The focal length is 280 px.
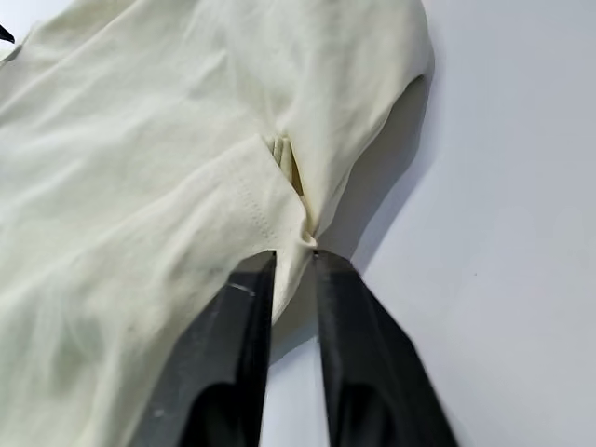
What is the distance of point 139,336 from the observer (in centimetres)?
10.4

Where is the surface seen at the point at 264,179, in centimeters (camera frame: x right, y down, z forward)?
(-1.3, -2.4, 11.3)

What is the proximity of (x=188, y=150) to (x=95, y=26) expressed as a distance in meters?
0.172

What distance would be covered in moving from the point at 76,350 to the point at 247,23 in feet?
0.571

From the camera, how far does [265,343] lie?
0.234 feet

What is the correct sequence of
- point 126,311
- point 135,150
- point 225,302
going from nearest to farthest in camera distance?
point 225,302
point 126,311
point 135,150

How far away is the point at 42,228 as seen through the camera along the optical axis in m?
0.158

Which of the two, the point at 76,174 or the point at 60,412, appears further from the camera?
the point at 76,174

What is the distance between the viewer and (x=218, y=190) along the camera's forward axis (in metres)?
0.116

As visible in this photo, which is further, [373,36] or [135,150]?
[135,150]

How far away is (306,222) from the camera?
0.105 m

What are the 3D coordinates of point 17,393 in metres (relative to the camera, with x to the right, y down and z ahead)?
(-0.123, 0.068, 0.121)

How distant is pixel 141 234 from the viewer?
0.117m

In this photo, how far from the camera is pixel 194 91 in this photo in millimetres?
167

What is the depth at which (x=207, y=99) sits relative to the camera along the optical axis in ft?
0.532

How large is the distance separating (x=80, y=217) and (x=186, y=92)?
0.306 feet

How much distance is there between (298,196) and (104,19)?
9.82 inches

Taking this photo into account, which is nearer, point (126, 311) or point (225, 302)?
point (225, 302)

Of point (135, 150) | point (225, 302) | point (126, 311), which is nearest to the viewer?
point (225, 302)

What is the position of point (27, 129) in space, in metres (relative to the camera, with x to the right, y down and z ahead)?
(-0.184, -0.075, 0.190)

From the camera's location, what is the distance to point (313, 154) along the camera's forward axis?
11.2 cm

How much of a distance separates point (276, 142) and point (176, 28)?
0.444 ft

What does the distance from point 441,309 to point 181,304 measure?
3.91 inches
